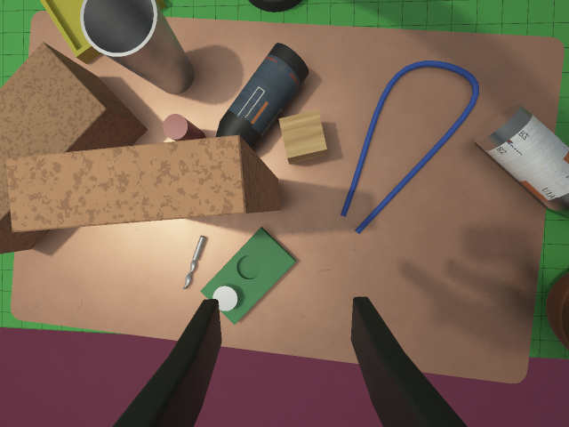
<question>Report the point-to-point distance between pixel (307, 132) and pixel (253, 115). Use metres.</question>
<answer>0.059</answer>
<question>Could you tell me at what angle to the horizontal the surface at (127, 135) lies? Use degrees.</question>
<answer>90</answer>
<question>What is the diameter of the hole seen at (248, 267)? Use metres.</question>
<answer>0.029</answer>
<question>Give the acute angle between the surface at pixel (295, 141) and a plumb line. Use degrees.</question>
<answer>90</answer>
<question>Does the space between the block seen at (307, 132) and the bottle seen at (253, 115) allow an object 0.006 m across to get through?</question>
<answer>Yes</answer>
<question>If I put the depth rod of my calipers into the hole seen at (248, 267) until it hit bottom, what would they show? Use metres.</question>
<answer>0.006</answer>
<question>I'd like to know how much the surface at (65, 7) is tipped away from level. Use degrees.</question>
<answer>0</answer>
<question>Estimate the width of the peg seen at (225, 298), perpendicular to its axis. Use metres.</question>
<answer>0.029</answer>
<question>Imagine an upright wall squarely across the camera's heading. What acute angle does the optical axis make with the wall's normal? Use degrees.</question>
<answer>86</answer>
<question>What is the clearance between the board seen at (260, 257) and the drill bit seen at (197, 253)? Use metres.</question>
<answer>0.017</answer>
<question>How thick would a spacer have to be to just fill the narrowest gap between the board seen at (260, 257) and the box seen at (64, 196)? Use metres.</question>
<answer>0.018</answer>
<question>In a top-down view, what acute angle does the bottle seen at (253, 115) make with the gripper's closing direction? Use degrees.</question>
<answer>52</answer>
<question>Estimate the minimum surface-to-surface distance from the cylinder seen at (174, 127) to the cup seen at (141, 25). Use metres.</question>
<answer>0.040</answer>
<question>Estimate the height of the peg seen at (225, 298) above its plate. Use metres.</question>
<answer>0.012</answer>
